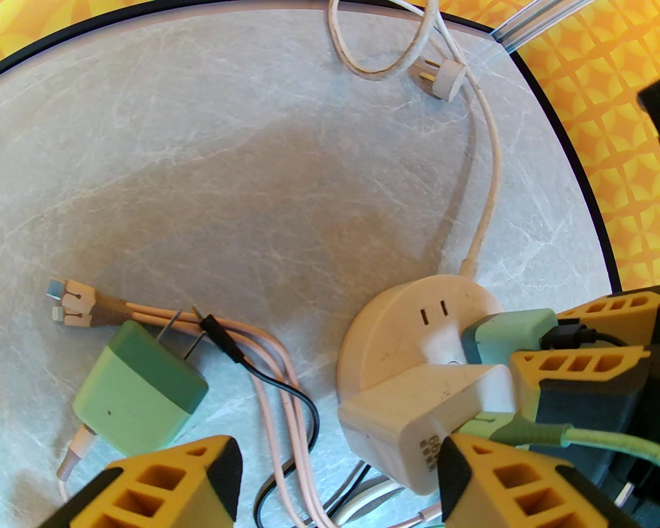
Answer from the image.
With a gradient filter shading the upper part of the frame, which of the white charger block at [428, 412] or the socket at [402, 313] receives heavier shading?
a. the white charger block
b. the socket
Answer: b.
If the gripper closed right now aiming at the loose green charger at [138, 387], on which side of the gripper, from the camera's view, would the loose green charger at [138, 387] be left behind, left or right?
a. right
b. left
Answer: b.
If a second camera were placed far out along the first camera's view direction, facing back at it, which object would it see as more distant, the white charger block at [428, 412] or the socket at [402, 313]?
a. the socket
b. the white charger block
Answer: b.
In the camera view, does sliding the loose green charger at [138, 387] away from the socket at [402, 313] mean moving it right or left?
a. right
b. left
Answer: b.
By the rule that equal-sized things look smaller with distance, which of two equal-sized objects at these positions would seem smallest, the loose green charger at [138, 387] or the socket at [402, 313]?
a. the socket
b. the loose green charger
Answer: a.
